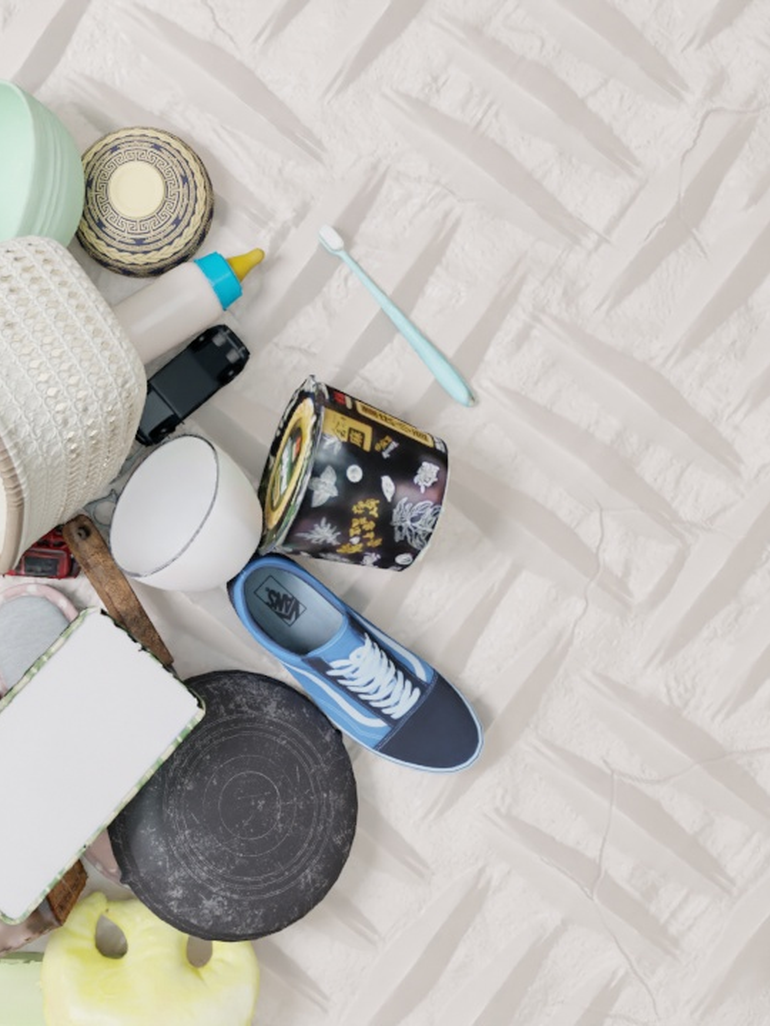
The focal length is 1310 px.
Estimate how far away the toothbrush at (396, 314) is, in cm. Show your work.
Edge pixels: (321, 228), (472, 405)
Real span across the view ~ 17.9 cm
Span in the image = sqrt((472 - 321)**2 + (405 - 228)**2) = 233 px
Depth = focal length * real span / span in the image = 1310 * 17.9 / 233 = 100.6 cm
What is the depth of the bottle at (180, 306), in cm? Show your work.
Edge pixels: (128, 338), (265, 253)
Real span across the view ~ 12.1 cm
Span in the image = sqrt((265 - 128)**2 + (338 - 253)**2) = 161 px
Depth = focal length * real span / span in the image = 1310 * 12.1 / 161 = 98.5 cm
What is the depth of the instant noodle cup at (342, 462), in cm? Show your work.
Edge pixels: (321, 381), (322, 560)
Real span across the view ~ 13.1 cm
Span in the image = sqrt((322 - 321)**2 + (560 - 381)**2) = 179 px
Depth = focal length * real span / span in the image = 1310 * 13.1 / 179 = 95.9 cm
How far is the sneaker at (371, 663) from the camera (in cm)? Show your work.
Edge pixels: (233, 579), (473, 762)
Real span across the view ~ 22.6 cm
Span in the image = sqrt((473 - 233)**2 + (762 - 579)**2) = 302 px
Depth = focal length * real span / span in the image = 1310 * 22.6 / 302 = 98.0 cm
